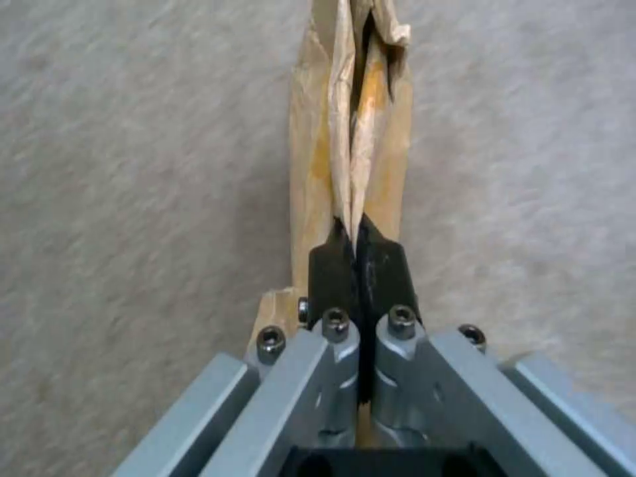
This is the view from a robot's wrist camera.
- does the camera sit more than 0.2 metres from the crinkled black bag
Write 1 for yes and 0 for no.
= crinkled black bag not found
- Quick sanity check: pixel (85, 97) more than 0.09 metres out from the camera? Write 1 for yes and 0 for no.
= 1
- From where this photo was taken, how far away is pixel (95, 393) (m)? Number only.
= 0.14
